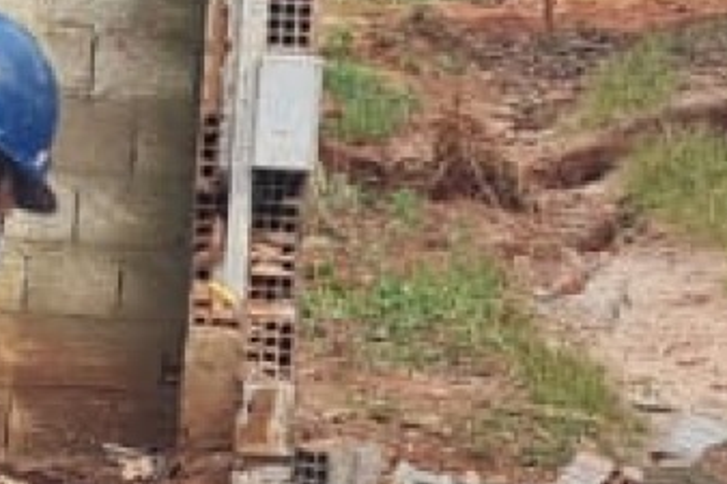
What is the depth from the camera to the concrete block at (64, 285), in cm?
1139.8
